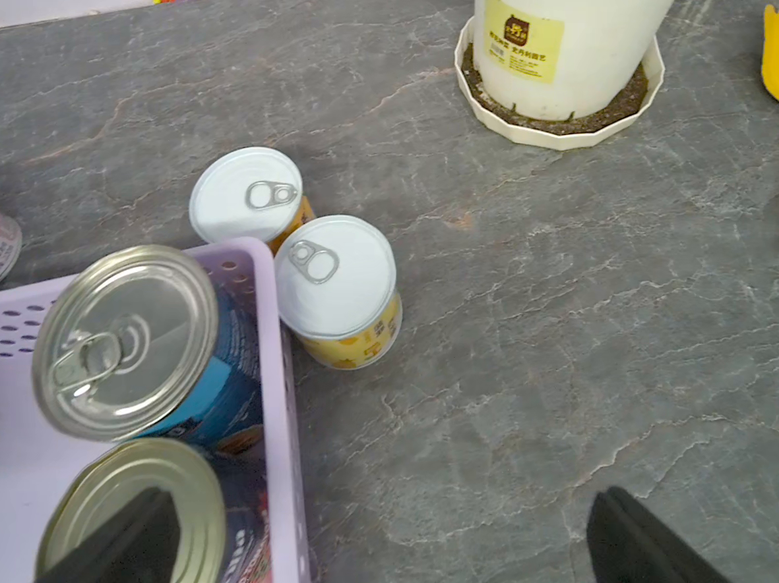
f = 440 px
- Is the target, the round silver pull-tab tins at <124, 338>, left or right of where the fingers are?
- Left.
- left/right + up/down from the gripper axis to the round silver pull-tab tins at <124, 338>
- Left 11.6 cm / down 2.9 cm.
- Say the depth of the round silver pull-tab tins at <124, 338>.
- 20.1 cm.
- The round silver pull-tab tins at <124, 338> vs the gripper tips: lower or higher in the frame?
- Higher.
